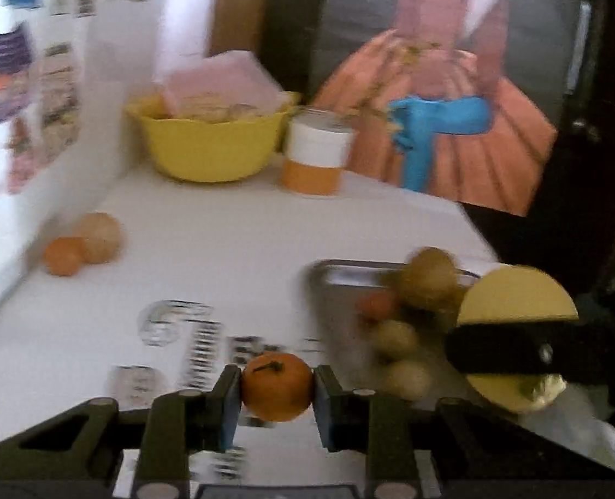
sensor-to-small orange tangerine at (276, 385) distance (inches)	5.5
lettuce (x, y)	No lettuce in this image.
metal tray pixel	(327, 275)
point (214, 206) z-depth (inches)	17.8
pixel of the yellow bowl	(213, 145)
